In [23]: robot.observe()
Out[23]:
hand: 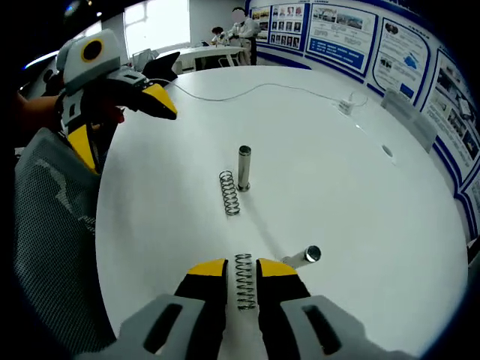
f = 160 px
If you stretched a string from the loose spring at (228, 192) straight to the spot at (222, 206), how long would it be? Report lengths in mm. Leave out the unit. 17
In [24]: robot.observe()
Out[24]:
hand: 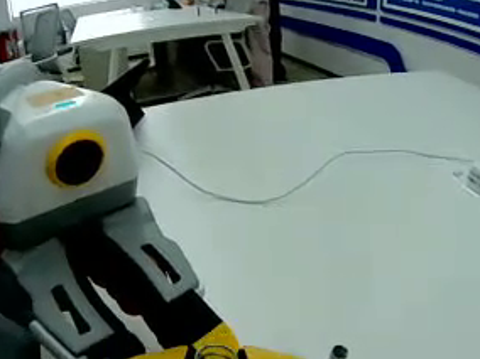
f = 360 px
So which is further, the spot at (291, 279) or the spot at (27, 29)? spot at (27, 29)
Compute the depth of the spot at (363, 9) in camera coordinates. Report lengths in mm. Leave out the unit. 2762
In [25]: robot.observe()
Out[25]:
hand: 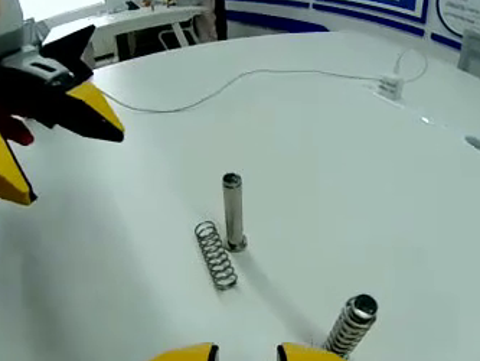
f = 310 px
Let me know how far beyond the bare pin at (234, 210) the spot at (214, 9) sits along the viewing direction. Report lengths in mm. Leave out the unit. 2198
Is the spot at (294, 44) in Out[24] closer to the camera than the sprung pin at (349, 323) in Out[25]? nope
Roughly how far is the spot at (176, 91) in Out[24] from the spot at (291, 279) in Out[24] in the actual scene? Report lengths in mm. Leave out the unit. 2664
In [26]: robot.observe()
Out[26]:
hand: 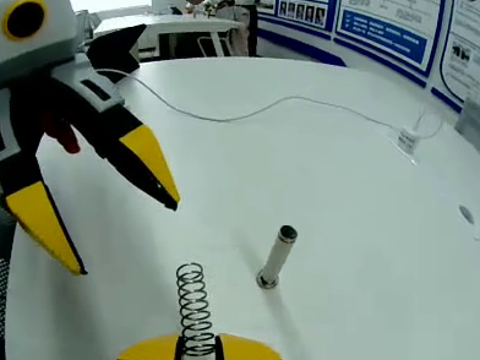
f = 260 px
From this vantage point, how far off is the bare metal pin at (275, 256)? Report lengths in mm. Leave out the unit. 159
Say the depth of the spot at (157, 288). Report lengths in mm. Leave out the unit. 168
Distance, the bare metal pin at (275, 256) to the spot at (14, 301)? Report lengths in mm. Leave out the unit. 207
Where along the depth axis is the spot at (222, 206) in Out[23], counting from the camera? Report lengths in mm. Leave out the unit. 172
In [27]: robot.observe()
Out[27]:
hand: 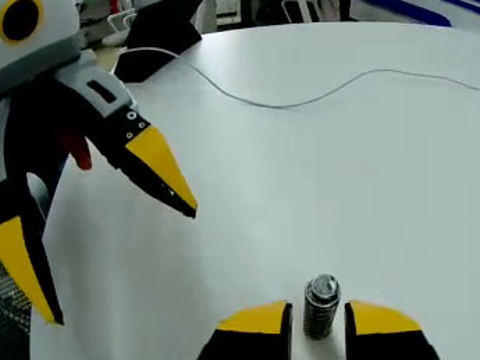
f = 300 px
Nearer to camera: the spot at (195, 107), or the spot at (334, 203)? spot at (334, 203)
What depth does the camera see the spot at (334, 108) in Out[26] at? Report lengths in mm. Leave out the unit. 493
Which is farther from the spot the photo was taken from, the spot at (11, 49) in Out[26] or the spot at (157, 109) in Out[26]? spot at (157, 109) in Out[26]
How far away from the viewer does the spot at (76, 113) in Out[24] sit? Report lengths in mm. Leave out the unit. 133
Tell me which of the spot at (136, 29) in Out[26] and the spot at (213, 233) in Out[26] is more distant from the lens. spot at (136, 29) in Out[26]
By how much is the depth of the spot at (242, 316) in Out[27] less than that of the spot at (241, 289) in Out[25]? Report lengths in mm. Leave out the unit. 92
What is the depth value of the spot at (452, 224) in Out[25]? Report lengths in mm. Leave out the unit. 223
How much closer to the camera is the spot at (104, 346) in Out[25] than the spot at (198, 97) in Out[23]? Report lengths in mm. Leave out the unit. 188
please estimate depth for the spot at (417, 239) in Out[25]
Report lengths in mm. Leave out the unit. 213
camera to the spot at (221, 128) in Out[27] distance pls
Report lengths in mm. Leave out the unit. 316
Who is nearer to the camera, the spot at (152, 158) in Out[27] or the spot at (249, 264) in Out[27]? spot at (152, 158) in Out[27]
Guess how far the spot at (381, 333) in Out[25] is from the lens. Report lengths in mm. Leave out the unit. 154
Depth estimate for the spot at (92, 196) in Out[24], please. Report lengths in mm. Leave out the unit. 159
